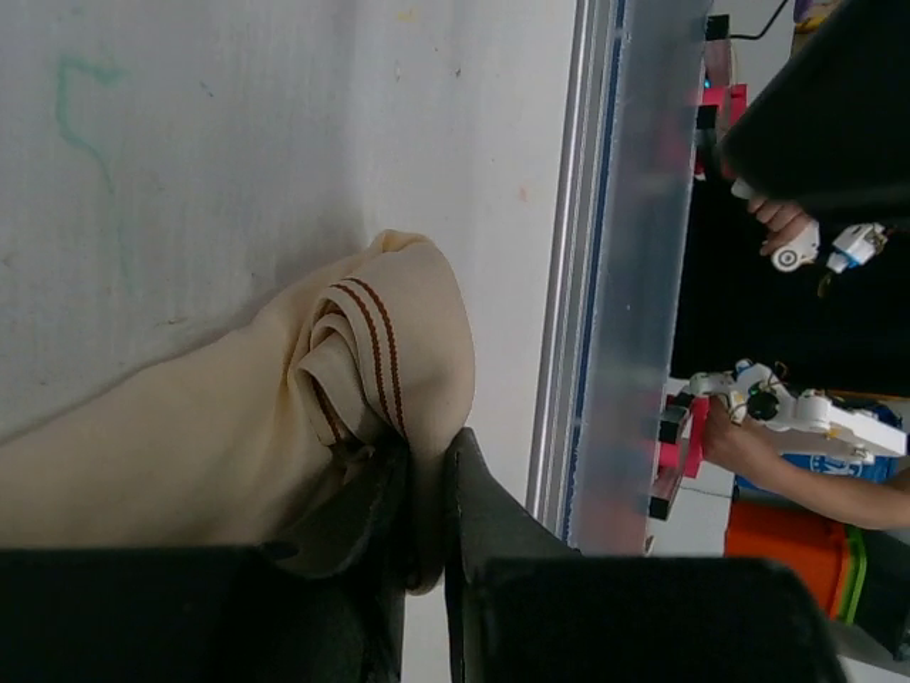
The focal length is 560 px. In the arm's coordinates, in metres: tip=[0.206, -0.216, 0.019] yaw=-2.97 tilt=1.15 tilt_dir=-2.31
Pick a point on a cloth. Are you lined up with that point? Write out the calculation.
Cloth: at (206, 448)
Going straight down, the gripper lands at: (378, 424)
Error right in the image ≈ -0.061 m
Error up in the image ≈ 0.019 m, ignoring height (the point only appears below the landing spot because of the viewpoint)
Image right, in the arm's axes = (cos(yaw), sin(yaw)) = (cos(-2.97), sin(-2.97)) = (-0.985, -0.171)
Image up, in the arm's axes = (-sin(yaw), cos(yaw)) = (0.171, -0.985)
Move = error right × image right + error up × image up = -0.061 × (-0.985, -0.171) + 0.019 × (0.171, -0.985) = (0.063, -0.008) m
New position = tip + move = (0.206, -0.216) + (0.063, -0.008) = (0.269, -0.224) m
Distance to move = √(0.063² + (-0.008)²) = 0.064 m
Lined up (within 0.02 m)? 0.064 ≥ 0.02, so no
